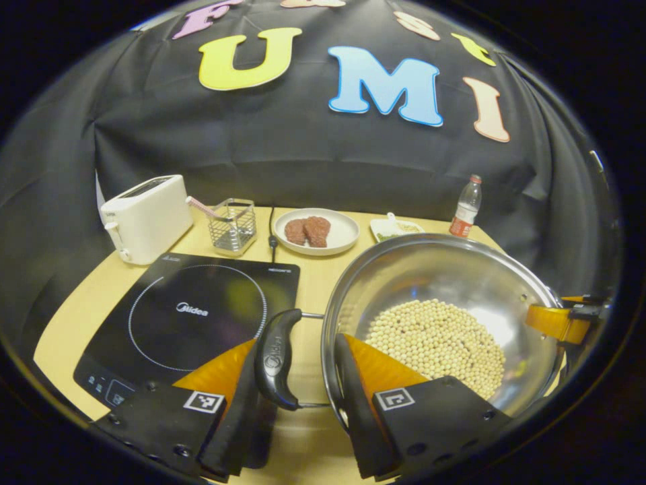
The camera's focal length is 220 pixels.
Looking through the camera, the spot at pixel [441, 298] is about 25.1 cm away.
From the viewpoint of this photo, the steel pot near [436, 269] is 24.7 cm away.
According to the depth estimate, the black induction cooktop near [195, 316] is 24.5 cm from the camera.
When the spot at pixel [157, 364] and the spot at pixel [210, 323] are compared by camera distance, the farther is the spot at pixel [210, 323].
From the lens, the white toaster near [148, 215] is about 35.2 cm away.
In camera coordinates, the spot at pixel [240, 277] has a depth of 33.2 cm.
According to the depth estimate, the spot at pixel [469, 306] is 23.7 cm from the camera.
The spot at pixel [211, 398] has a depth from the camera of 5.5 cm.
